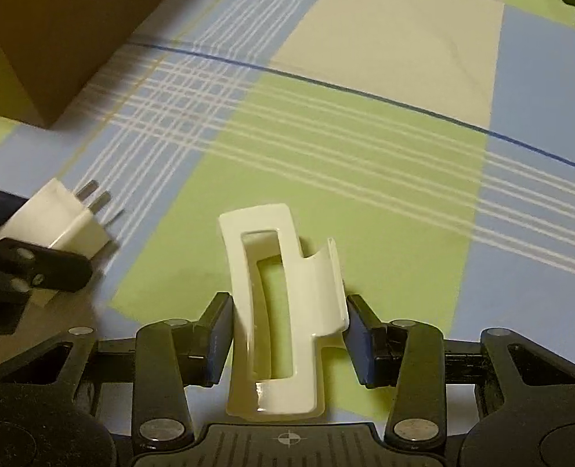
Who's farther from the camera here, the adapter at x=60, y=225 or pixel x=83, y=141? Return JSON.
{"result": "pixel x=83, y=141"}
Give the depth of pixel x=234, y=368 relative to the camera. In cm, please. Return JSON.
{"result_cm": 14.1}
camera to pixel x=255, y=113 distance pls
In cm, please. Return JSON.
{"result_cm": 25.1}
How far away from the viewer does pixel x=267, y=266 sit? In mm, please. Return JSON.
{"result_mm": 173}
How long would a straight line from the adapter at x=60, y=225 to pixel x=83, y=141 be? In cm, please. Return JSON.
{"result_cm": 8.4}
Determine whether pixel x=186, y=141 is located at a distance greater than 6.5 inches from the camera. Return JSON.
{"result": true}
